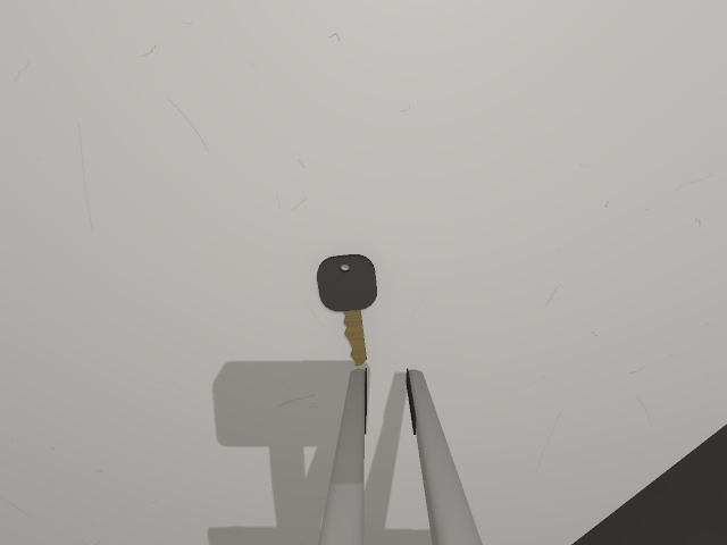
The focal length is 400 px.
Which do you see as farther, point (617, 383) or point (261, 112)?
point (617, 383)

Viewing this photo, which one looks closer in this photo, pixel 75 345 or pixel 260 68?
pixel 260 68

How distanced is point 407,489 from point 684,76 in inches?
8.98

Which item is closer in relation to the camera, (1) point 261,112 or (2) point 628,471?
(1) point 261,112

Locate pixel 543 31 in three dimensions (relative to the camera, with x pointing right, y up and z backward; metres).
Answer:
(0.063, 0.084, -0.138)

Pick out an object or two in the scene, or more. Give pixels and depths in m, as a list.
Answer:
- key [349,294]: 0.173 m

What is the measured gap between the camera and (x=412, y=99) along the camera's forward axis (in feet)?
0.481

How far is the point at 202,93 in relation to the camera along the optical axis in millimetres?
146

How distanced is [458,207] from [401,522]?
189 mm

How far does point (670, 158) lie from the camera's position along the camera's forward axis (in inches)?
6.06

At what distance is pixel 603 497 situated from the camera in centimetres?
22.4

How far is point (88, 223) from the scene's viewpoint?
165 millimetres

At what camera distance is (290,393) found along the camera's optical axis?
0.198 m

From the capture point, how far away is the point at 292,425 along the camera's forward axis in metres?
0.205

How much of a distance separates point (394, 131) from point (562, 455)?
0.622 feet

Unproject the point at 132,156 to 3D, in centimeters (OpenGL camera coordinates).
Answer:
(-9.0, 4.6, -15.5)

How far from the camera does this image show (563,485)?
0.723 feet

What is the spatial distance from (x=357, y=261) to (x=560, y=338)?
10.3 centimetres
